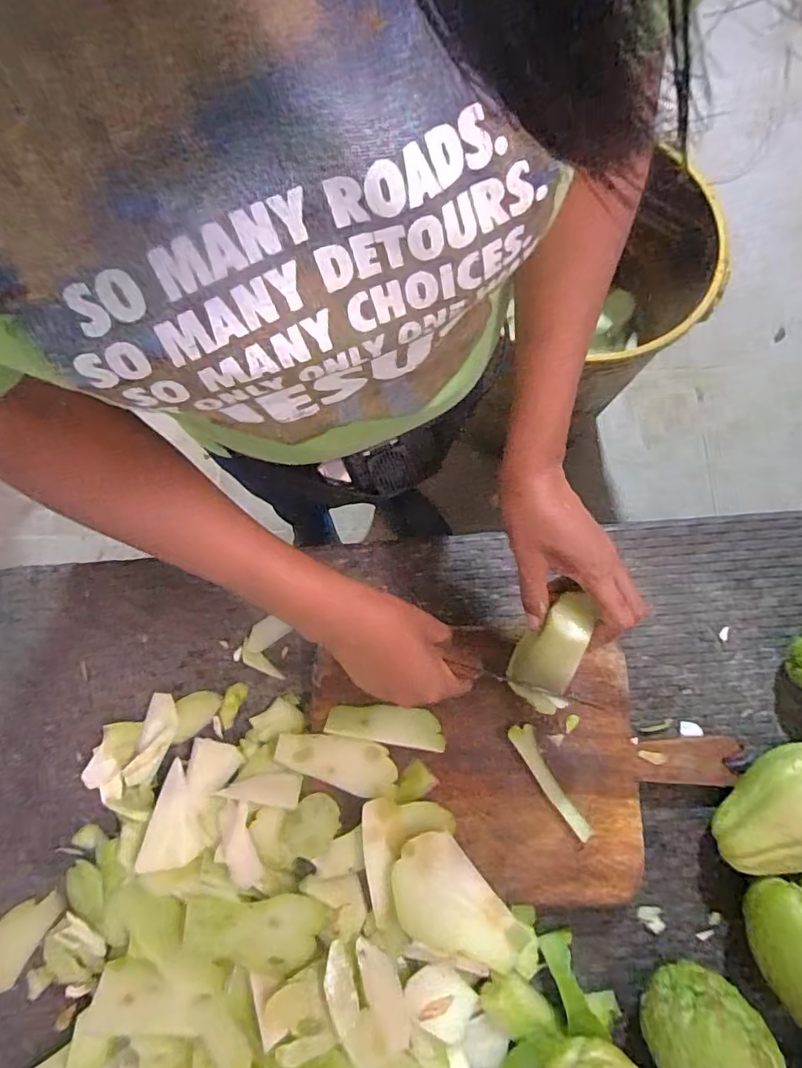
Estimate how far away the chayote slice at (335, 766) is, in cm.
48.1
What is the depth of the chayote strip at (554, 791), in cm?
48.1
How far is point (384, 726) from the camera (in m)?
0.482
